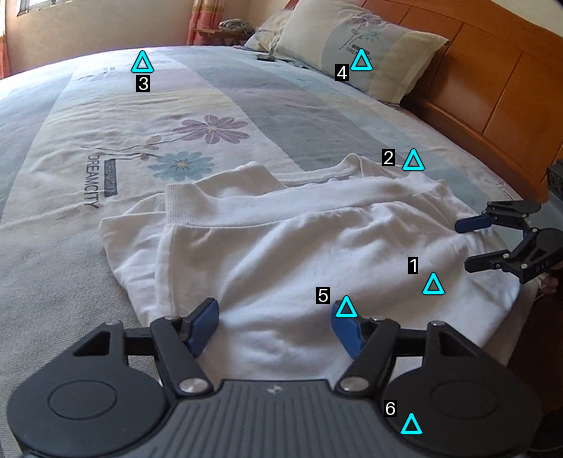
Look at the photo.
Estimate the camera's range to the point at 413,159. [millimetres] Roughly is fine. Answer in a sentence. The camera is 473 millimeters from the point at 413,159.
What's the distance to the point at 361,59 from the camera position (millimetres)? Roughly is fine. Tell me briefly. 787 millimeters.
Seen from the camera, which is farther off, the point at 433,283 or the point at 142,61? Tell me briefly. Probably the point at 142,61.
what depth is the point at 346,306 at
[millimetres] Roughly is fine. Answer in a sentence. It's about 137 millimeters away.
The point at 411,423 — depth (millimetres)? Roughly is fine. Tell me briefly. Maybe 42 millimeters.
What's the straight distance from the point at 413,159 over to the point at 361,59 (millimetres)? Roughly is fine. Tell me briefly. About 552 millimeters.
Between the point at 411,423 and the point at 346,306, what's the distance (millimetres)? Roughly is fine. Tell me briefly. Just about 95 millimeters.
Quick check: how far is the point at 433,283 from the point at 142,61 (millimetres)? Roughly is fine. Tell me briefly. ~1001 millimeters
